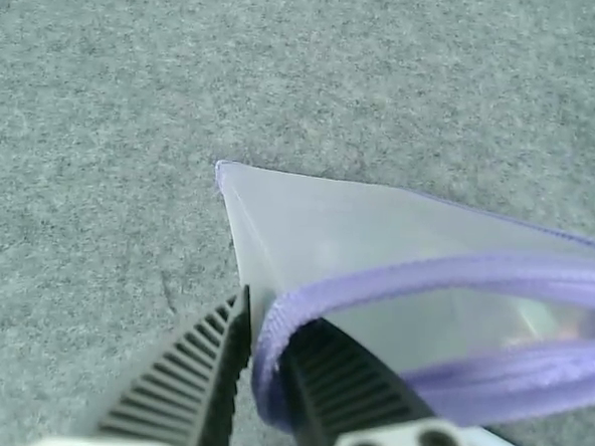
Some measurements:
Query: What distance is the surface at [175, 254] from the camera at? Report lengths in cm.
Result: about 28.9 centimetres
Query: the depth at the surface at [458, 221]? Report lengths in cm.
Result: about 30.6 centimetres
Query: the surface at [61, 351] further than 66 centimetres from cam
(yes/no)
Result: no
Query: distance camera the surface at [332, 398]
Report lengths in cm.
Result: about 9.0 centimetres
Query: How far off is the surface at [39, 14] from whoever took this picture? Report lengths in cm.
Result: about 34.6 centimetres
